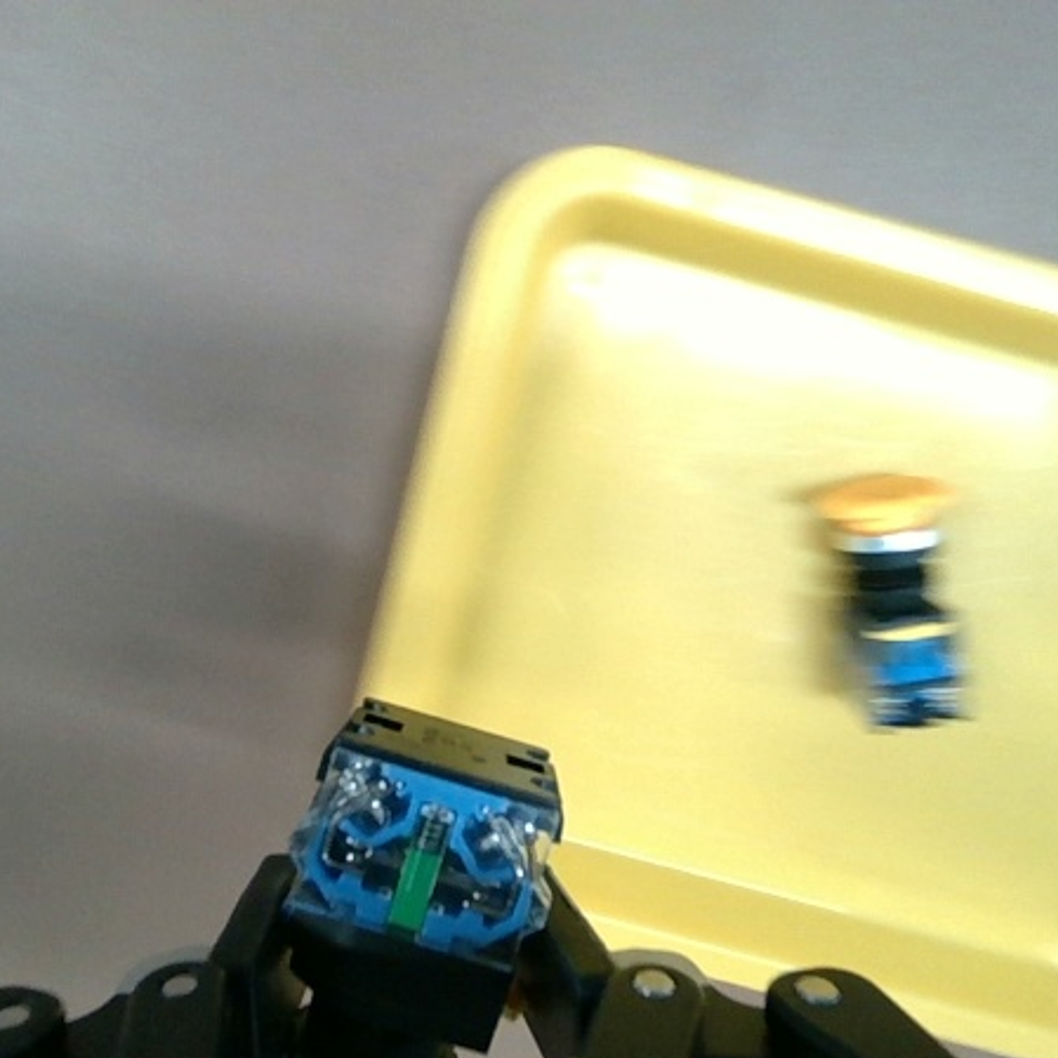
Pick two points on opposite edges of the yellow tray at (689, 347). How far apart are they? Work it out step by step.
Physical span: about 25.8 cm
Edge pixels: (754, 985), (949, 242)
Span in pixels = sqrt((949 - 754)^2 + (985 - 242)^2) = 768 px
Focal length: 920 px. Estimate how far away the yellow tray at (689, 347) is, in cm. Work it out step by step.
Depth = focal length * physical span / span in pixels = 920 * 25.8 / 768 = 30.9 cm
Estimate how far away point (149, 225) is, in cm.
30.7
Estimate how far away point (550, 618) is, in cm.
33.2
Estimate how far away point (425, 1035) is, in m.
0.13
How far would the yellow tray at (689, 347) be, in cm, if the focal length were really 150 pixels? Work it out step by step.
Depth = focal length * physical span / span in pixels = 150 * 25.8 / 768 = 5.0 cm
